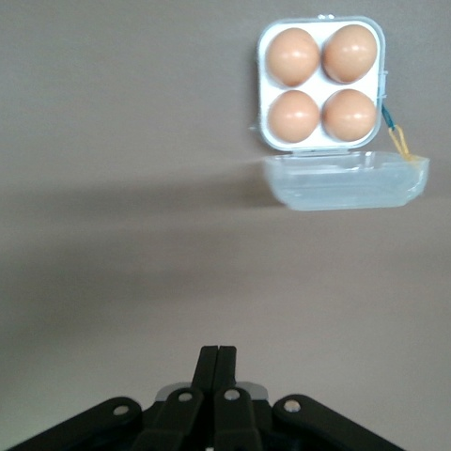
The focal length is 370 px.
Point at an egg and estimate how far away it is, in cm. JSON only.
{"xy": [293, 52], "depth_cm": 27.0}
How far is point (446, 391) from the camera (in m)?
0.43
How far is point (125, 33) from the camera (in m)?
0.31
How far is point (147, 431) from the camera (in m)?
0.09
